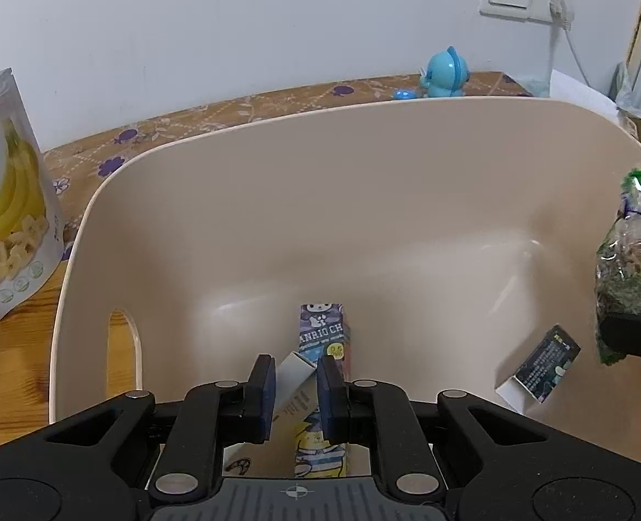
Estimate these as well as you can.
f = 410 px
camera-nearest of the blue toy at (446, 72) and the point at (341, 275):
the point at (341, 275)
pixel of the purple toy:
no purple toy visible
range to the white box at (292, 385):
19 centimeters
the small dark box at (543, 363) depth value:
20 centimeters
